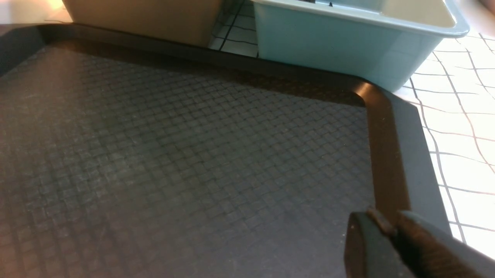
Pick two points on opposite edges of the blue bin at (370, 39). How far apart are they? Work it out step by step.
True size ≈ 16.7 cm
Edges: (258, 45), (436, 45)
Apparent size = 436 - 258 = 178 px
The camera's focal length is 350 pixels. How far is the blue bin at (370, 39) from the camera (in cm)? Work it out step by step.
Distance from the camera = focal length × true size / apparent size = 350 × 16.7 / 178 = 32.8 cm
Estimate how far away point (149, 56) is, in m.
0.37
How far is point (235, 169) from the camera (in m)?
0.27
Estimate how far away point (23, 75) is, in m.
0.32
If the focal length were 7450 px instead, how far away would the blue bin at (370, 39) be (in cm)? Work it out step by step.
Distance from the camera = focal length × true size / apparent size = 7450 × 16.7 / 178 = 699.0 cm
